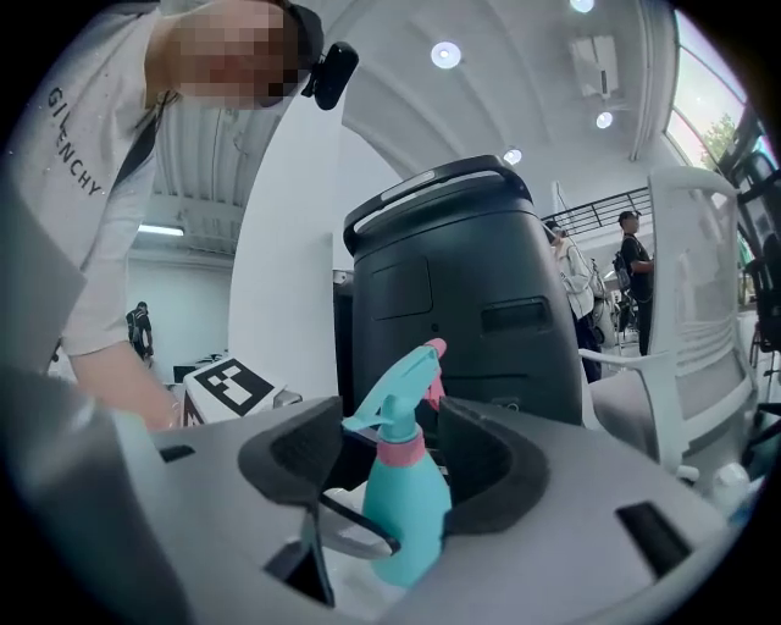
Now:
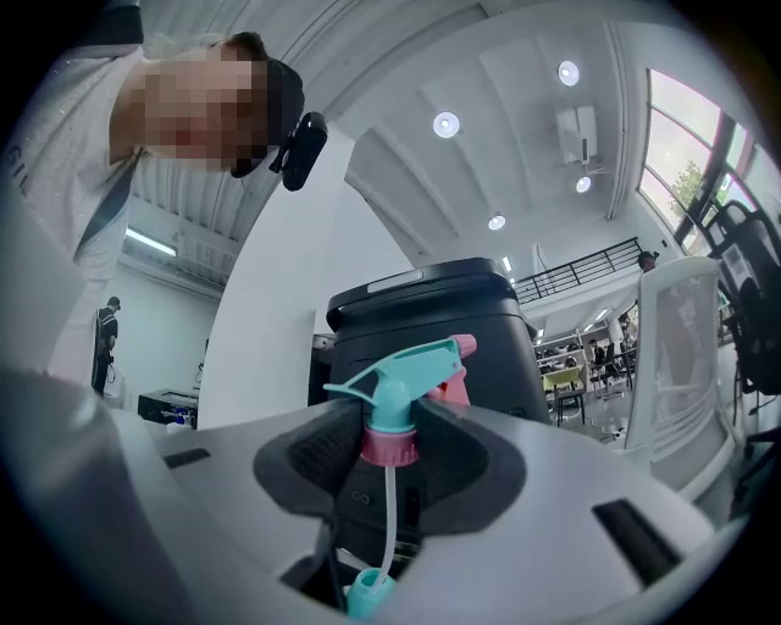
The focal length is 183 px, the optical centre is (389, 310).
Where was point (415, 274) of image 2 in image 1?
[427, 174]
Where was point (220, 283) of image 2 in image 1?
[230, 251]
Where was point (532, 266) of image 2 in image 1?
[552, 205]
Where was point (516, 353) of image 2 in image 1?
[534, 250]
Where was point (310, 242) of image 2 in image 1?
[317, 172]
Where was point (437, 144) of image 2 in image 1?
[439, 77]
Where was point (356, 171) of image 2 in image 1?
[353, 115]
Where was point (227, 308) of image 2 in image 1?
[247, 235]
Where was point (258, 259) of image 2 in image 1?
[269, 190]
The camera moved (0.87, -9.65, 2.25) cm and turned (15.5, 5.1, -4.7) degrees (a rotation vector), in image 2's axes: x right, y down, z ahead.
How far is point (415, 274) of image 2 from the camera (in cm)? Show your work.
In image 1: (427, 174)
Lens distortion: too large to triangulate
Estimated depth ≈ 36.2 cm
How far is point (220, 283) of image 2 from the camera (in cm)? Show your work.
In image 1: (230, 251)
Lens distortion: too large to triangulate
Estimated depth ≈ 288.8 cm
